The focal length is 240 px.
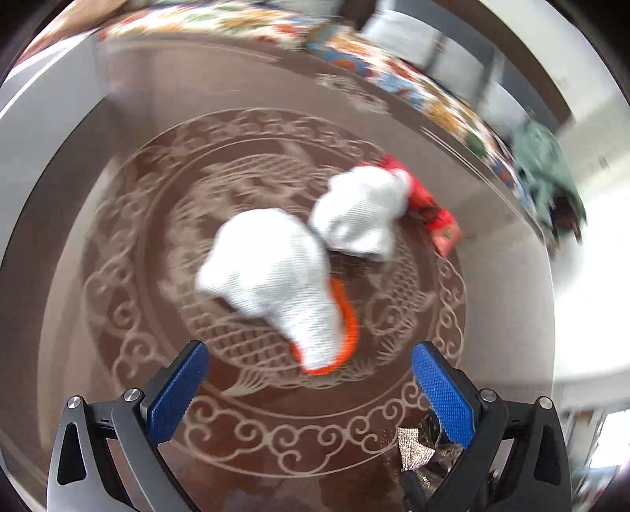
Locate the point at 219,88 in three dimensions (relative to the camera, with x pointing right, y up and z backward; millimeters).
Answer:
(-102, 212, -203)

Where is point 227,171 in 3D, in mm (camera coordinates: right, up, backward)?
(-66, 83, -177)

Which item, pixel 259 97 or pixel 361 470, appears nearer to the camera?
pixel 361 470

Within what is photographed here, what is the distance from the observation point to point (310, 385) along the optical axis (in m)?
0.15

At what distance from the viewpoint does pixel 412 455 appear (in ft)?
0.52

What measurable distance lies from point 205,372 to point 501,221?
469 mm

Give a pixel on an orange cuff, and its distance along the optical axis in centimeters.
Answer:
(351, 323), 14.3 centimeters

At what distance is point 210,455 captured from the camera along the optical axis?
11.8cm

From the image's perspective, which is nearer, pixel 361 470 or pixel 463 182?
pixel 361 470

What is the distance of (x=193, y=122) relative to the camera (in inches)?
7.10

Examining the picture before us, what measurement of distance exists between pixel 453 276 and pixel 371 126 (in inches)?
8.17

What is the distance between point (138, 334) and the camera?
0.13 metres

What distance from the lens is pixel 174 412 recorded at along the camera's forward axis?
70 millimetres

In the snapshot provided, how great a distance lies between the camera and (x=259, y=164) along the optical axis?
0.19m

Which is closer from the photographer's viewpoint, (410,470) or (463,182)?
(410,470)

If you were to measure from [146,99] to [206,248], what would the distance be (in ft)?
0.68

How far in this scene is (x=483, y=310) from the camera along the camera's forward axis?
23.8 centimetres
